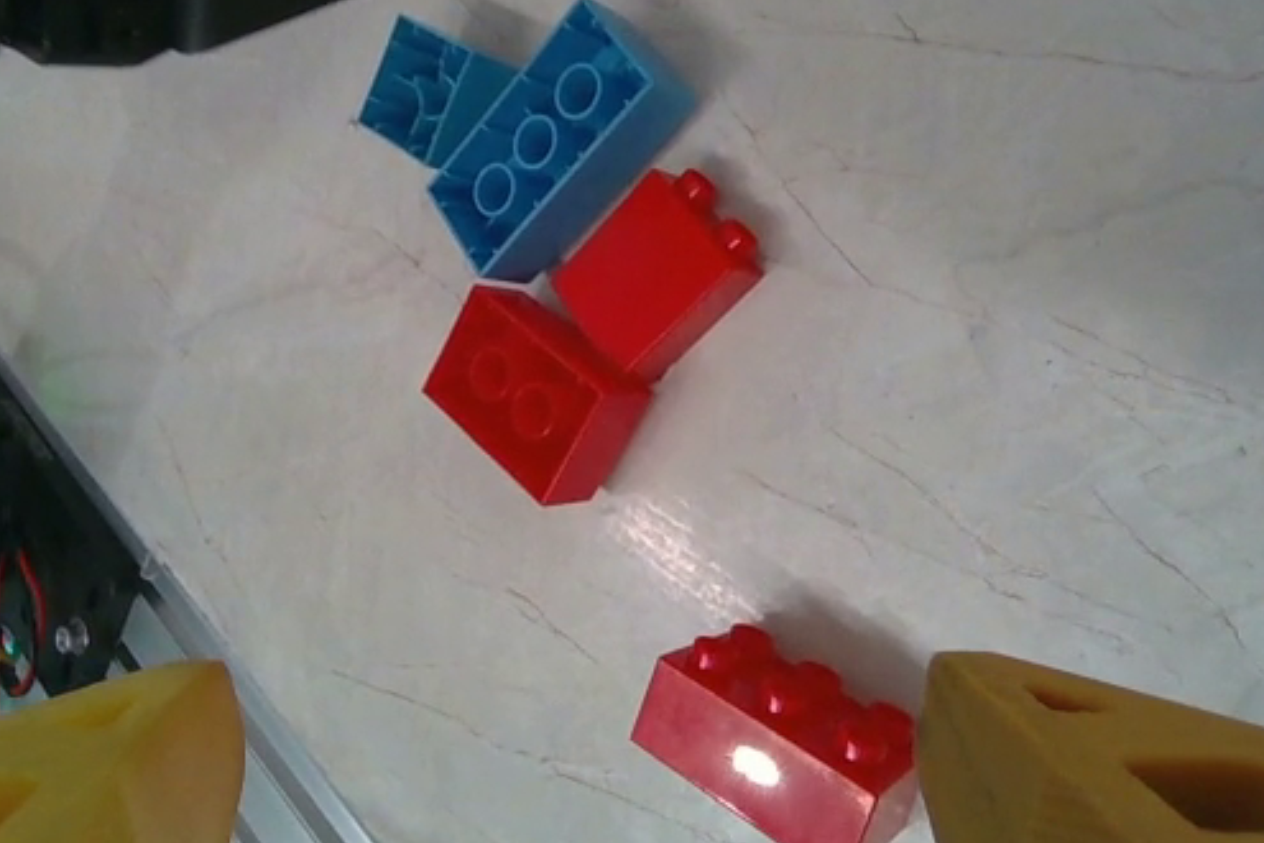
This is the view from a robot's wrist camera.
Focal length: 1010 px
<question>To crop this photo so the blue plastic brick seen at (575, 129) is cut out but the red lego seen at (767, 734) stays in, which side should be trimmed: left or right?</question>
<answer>left</answer>
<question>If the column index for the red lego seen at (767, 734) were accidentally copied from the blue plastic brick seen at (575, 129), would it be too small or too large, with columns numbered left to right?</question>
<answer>too small</answer>
